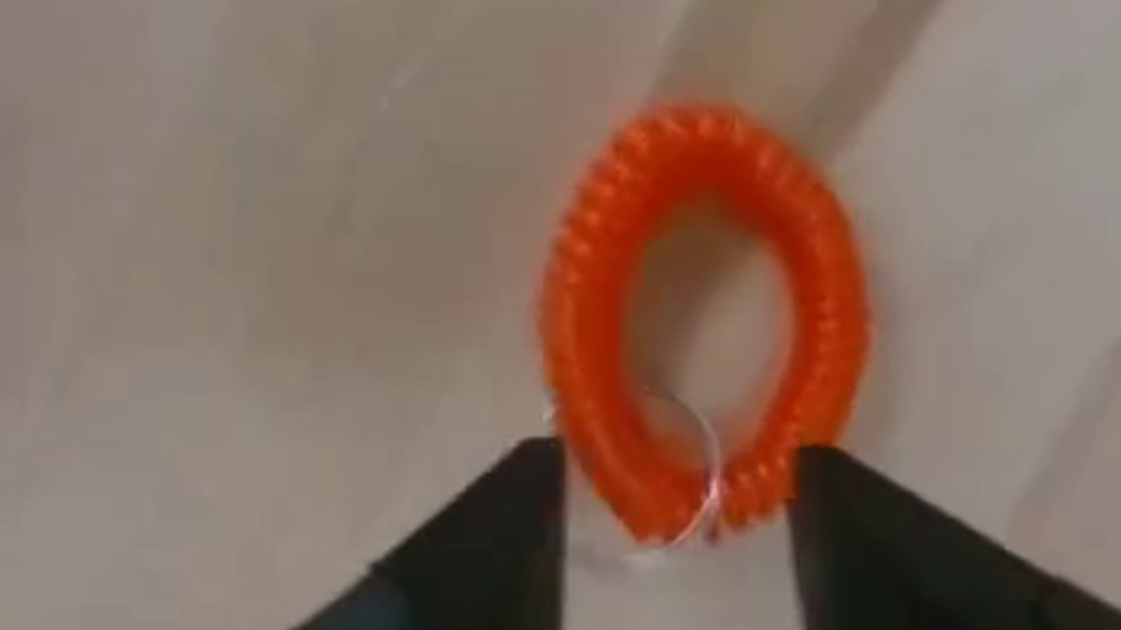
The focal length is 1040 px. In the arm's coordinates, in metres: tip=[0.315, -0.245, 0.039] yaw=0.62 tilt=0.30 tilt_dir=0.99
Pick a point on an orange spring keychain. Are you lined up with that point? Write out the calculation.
Orange spring keychain: at (692, 155)
Spot straight below the gripper: (631, 425)
Offset right in the picture ≈ 0.009 m
Offset up in the picture ≈ 0.033 m
Picture right, in the arm's axes = (cos(yaw), sin(yaw)) = (cos(0.62), sin(0.62)) = (0.814, 0.581)
Picture up, in the arm's axes = (-sin(yaw), cos(yaw)) = (-0.581, 0.814)
Move = offset right * picture right + offset up * picture up = 0.009 * (0.814, 0.581) + 0.033 * (-0.581, 0.814) = (-0.012, 0.032) m
New position = tip + move = (0.315, -0.245) + (-0.012, 0.032) = (0.303, -0.213) m
Length of the move = sqrt((-0.012)^2 + 0.032^2) = 0.034 m
Lined up (within 0.02 m)? 0.034 >= 0.02, so no
